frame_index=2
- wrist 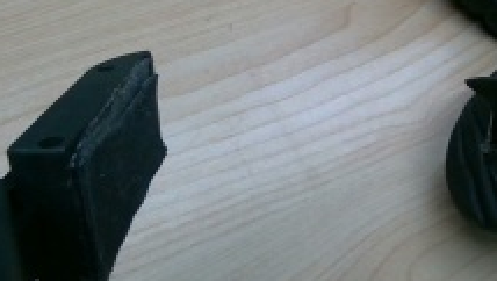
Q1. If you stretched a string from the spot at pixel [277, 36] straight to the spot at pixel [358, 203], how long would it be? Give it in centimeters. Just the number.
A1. 9.2

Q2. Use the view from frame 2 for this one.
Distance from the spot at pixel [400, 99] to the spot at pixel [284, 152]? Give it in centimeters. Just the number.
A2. 6.0

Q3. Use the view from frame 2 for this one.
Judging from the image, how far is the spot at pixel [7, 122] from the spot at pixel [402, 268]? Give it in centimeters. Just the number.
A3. 16.6

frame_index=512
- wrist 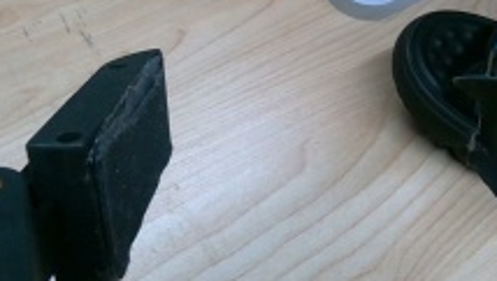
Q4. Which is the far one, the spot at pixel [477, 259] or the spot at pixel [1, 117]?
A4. spot at pixel [1, 117]

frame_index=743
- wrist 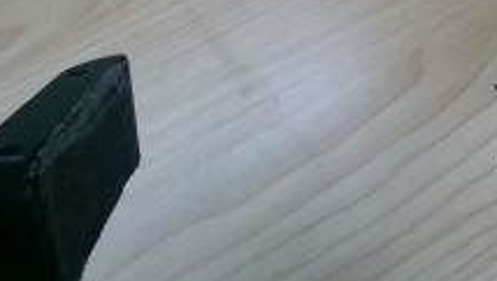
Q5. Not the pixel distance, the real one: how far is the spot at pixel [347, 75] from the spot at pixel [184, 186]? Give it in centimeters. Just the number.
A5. 7.5

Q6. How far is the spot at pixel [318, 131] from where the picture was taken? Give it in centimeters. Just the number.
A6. 18.5

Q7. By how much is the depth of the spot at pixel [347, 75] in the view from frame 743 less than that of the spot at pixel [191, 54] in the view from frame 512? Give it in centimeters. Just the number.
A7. 7.8

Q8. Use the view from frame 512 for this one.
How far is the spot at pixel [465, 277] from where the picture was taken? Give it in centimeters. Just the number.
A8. 20.8

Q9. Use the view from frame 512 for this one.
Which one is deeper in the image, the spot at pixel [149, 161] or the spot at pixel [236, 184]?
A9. spot at pixel [236, 184]

